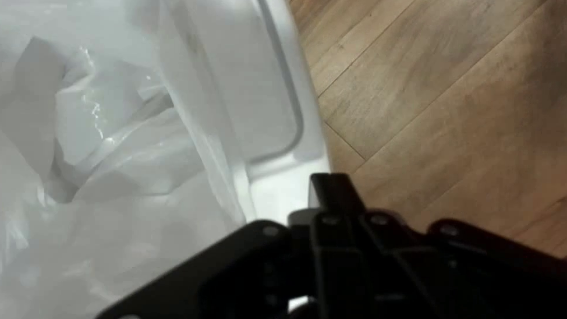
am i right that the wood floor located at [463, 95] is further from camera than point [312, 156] Yep.
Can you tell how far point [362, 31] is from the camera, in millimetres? 738 millimetres.
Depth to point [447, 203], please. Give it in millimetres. 835 millimetres.
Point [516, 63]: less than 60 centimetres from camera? Nope.
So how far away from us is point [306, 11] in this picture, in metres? 0.730 metres.
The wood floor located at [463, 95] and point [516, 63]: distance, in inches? 3.7 inches.
